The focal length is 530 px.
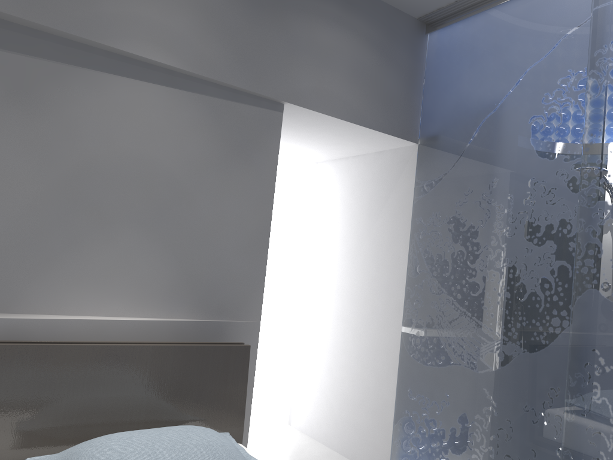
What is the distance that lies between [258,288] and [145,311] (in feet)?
1.85

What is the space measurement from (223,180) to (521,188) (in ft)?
4.71

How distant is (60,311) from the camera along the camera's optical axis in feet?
6.93

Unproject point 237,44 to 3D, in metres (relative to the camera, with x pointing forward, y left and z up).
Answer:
(2.50, 0.33, 0.88)

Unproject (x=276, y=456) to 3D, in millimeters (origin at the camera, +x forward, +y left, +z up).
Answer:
(3307, 185, -1411)

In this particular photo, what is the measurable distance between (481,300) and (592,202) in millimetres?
721

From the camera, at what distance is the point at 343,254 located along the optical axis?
3.69 metres

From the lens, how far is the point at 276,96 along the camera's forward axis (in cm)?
263

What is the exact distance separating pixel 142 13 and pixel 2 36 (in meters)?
0.55

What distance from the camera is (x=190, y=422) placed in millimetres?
2168

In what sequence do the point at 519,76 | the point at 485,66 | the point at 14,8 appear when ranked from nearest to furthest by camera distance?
the point at 14,8
the point at 519,76
the point at 485,66

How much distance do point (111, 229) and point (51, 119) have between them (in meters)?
0.49

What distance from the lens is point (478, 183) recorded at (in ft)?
9.14

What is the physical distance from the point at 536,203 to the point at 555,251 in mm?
250

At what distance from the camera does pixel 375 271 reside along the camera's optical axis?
3405 millimetres

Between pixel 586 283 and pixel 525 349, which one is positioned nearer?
pixel 586 283

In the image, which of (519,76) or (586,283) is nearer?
(586,283)

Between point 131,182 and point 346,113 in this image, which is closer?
point 131,182

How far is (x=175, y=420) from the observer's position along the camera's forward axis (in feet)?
7.00

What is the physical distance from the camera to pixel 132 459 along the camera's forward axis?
1.61 m

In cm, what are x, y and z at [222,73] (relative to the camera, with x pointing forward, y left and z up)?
(246, 39, 72)

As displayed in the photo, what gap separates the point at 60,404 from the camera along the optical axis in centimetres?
190

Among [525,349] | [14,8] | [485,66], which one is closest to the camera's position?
[14,8]
